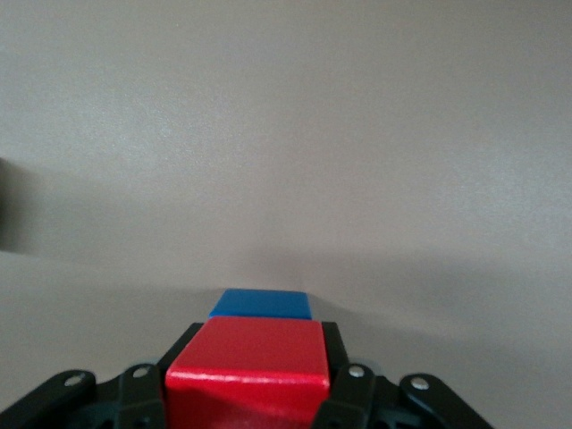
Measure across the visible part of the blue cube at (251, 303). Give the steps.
True size ≈ 4.8 cm
Edge pixels: (216, 303), (309, 305)
Apparent size = sqrt((309 - 216)^2 + (305 - 303)^2) = 93 px
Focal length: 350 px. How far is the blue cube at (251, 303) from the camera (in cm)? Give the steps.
Depth = focal length * true size / apparent size = 350 * 4.8 / 93 = 18.1 cm
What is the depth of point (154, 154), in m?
0.208
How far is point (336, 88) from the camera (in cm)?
20.6
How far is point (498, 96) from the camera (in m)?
0.205
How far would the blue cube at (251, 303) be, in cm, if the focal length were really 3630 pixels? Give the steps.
Depth = focal length * true size / apparent size = 3630 * 4.8 / 93 = 187.4 cm
